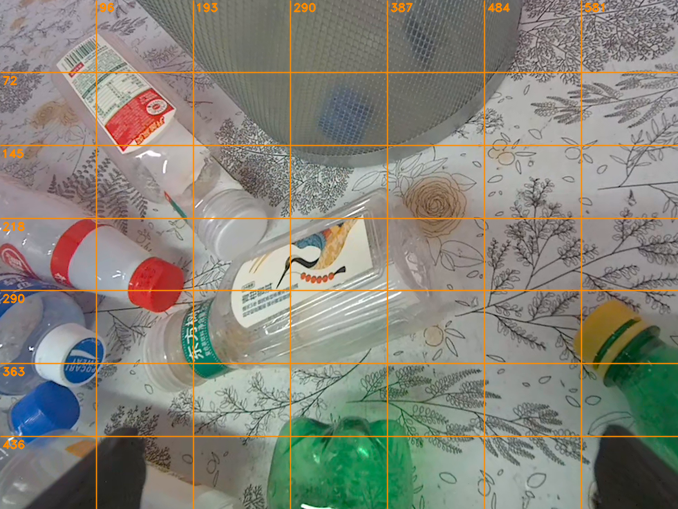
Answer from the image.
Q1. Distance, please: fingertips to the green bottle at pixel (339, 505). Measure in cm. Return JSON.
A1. {"result_cm": 10.8}

